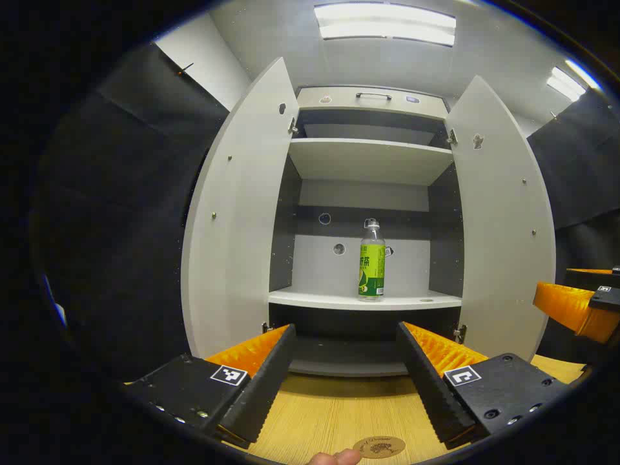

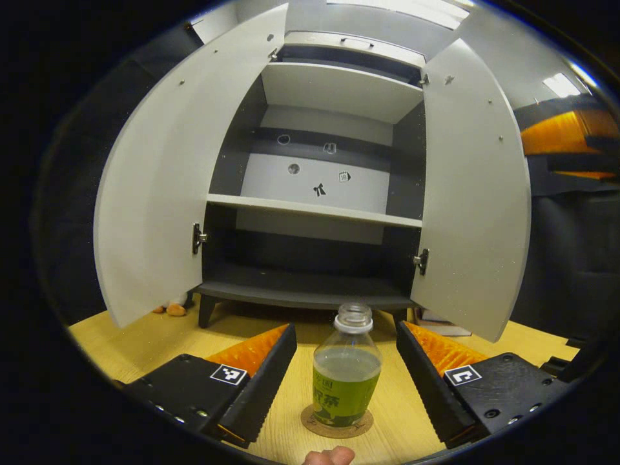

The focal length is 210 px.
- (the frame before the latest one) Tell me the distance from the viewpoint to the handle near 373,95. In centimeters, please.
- 51.8 cm or so.
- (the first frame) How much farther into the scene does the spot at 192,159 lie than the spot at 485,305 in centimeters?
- Close to 55.9 cm.
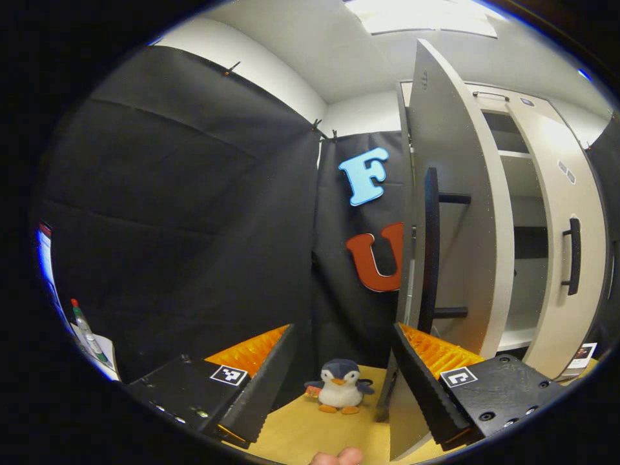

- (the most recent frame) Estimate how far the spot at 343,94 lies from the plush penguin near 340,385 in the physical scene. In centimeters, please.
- Straight line: 245.3 cm.
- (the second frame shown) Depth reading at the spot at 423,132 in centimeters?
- Somewhere near 40.3 cm.
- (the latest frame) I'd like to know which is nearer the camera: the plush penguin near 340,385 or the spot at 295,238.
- The plush penguin near 340,385 is closer to the camera.
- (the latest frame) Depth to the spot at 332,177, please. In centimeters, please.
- It's about 104.7 cm away.
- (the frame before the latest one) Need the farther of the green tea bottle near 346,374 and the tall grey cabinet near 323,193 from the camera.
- The tall grey cabinet.
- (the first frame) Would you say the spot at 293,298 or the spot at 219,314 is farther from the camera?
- I think the spot at 293,298.
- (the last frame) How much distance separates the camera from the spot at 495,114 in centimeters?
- 27.1 cm from the camera.
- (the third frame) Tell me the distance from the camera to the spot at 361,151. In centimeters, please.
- Roughly 100.9 cm.
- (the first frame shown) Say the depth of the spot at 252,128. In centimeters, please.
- About 31.8 cm from the camera.
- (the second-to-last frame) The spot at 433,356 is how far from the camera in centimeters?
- Depth: 7.9 cm.
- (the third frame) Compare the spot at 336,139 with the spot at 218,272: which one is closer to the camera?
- That would be the spot at 218,272.
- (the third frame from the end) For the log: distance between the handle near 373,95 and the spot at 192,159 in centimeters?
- Best guess: 83.2 cm.
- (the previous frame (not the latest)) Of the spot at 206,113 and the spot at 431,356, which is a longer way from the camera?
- That's the spot at 206,113.
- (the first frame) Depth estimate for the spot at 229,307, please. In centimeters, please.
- The spot at 229,307 sits about 27.7 cm away.
